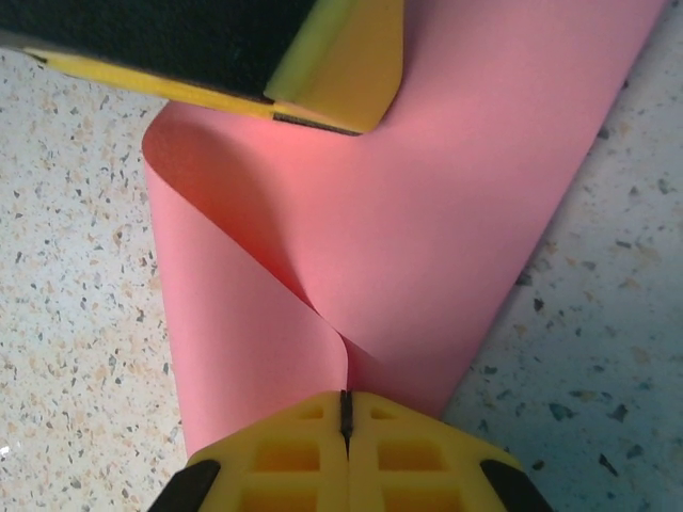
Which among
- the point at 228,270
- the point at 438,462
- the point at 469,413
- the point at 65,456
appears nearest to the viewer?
the point at 438,462

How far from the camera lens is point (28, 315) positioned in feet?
0.458

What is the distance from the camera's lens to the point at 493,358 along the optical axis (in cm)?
8.6

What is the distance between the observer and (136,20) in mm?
48

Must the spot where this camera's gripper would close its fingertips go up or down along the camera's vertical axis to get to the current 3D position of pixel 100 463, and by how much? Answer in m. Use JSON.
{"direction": "down", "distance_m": 0.027}

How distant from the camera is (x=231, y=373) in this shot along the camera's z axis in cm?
10.7

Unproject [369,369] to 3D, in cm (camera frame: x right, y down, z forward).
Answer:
(0.6, 2.5, 9.6)

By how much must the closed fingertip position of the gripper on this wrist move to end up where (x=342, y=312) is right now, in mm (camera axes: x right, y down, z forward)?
(-2, -22, 6)

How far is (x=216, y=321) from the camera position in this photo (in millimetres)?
109

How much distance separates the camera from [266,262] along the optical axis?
107 millimetres

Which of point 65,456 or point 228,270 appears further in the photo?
point 65,456

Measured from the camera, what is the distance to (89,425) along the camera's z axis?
128mm

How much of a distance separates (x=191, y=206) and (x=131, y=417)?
6.5cm

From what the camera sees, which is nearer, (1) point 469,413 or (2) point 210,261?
(1) point 469,413

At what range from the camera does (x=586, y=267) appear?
8.0 centimetres

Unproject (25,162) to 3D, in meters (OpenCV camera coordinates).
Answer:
(-0.110, -0.034, 0.142)

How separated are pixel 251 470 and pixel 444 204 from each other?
0.206 feet

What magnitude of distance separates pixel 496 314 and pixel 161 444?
0.098 meters

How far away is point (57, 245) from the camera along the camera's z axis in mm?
135

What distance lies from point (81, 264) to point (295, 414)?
94 mm

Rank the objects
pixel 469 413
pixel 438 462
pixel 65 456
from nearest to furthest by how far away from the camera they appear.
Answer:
pixel 438 462, pixel 469 413, pixel 65 456

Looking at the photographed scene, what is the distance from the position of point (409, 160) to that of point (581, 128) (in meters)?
0.034

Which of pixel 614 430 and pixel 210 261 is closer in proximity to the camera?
pixel 614 430

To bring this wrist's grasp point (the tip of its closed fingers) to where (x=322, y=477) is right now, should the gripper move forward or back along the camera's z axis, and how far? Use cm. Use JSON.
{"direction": "back", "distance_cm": 3.4}

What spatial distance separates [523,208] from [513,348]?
2.8 cm

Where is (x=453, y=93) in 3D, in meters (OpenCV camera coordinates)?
(0.024, -0.036, 0.089)

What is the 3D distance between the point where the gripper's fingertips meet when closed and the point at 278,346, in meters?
0.025
